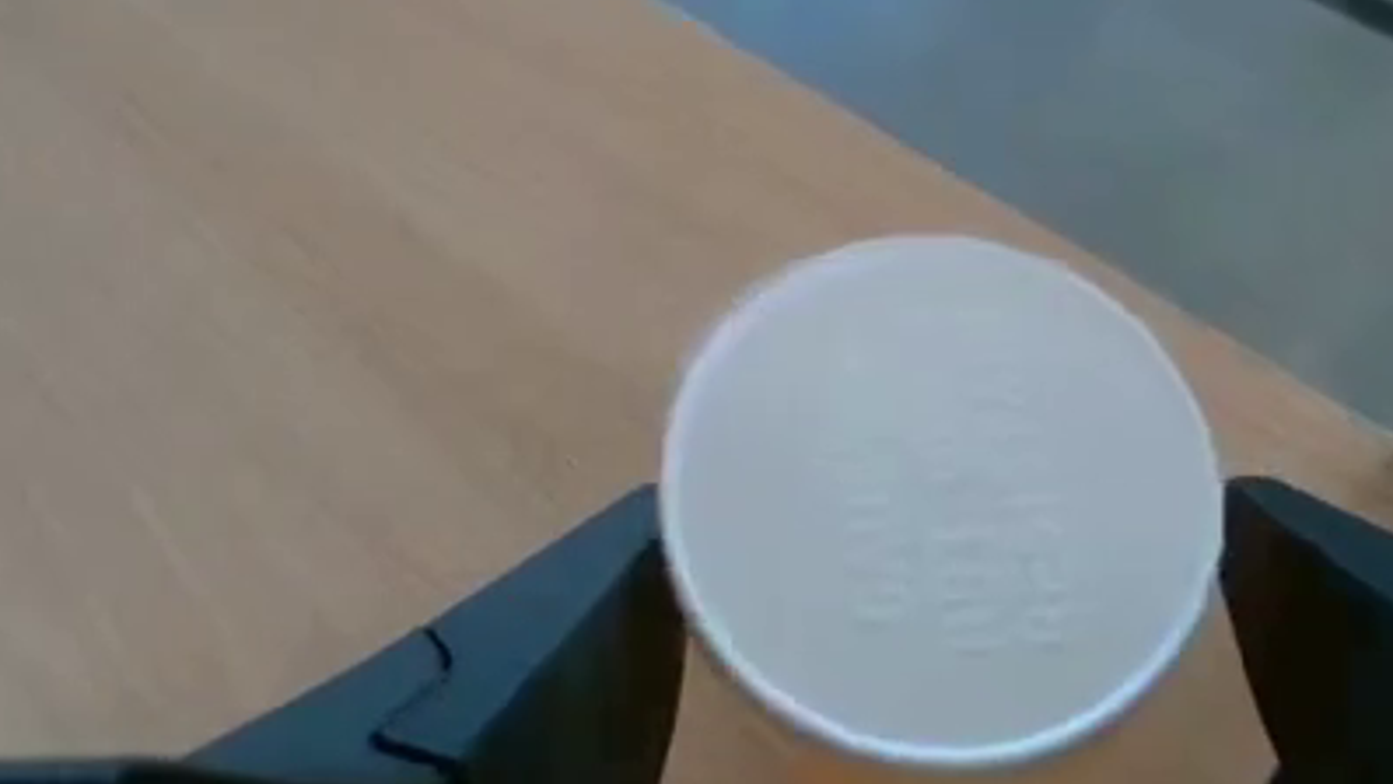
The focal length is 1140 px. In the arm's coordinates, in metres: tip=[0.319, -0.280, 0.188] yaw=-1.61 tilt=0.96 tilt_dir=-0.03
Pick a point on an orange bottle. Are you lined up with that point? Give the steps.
Orange bottle: at (943, 540)
Spot straight below the gripper: (978, 524)
Gap right in the picture ≈ -0.005 m
Gap up in the picture ≈ -0.012 m
Picture right, in the arm's axes = (cos(yaw), sin(yaw)) = (cos(-1.61), sin(-1.61)) = (-0.039, -0.999)
Picture up, in the arm's axes = (-sin(yaw), cos(yaw)) = (0.999, -0.039)
Move = gap right * picture right + gap up * picture up = -0.005 * (-0.039, -0.999) + (-0.012) * (0.999, -0.039) = (-0.012, 0.005) m
Target = tip + move = (0.319, -0.280) + (-0.012, 0.005) = (0.307, -0.275) m
Distance to move = sqrt((-0.012)^2 + 0.005^2) = 0.013 m
Lined up (within 0.02 m)? 0.013 < 0.02, so yes
